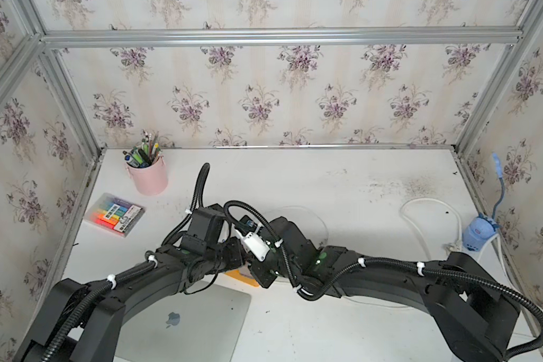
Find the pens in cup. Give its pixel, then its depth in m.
(142, 157), 1.025 m
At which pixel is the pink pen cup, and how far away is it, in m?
(153, 180), 1.062 m
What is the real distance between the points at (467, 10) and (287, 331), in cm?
88.3
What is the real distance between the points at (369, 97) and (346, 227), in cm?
40.0
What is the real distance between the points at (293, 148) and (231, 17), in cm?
45.6
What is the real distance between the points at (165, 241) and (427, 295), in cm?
45.7
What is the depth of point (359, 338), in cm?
85.7
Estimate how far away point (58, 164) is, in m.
1.076
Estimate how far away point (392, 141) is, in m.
1.259
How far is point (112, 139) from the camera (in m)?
1.216
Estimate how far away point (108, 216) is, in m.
1.034
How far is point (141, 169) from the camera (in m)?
1.020
